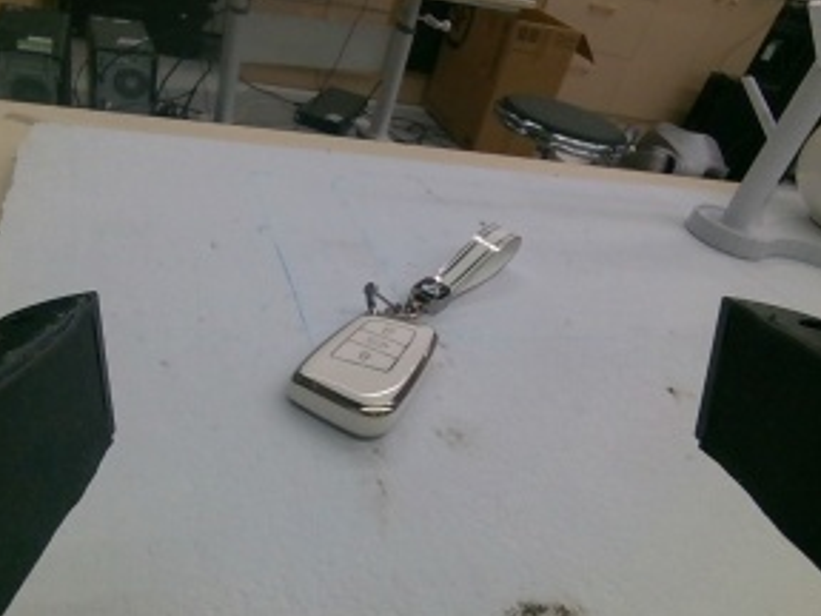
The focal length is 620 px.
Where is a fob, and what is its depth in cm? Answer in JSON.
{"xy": [357, 377], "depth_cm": 22.7}
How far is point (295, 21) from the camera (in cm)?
242.6
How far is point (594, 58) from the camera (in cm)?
275.1
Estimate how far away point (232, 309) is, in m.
0.271
